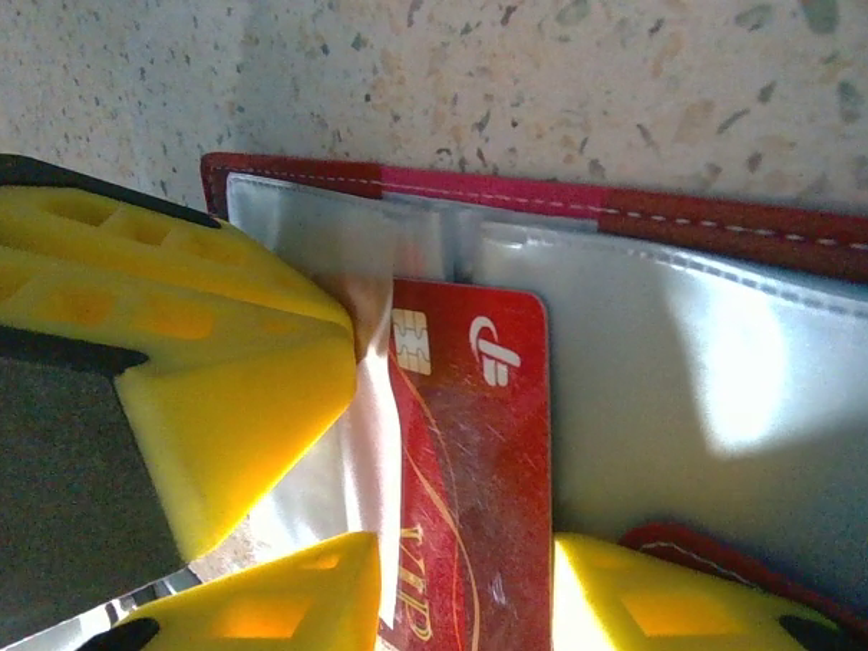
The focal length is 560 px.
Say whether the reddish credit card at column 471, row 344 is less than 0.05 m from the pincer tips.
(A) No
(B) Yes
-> B
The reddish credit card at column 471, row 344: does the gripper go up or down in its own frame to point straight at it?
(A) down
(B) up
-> B
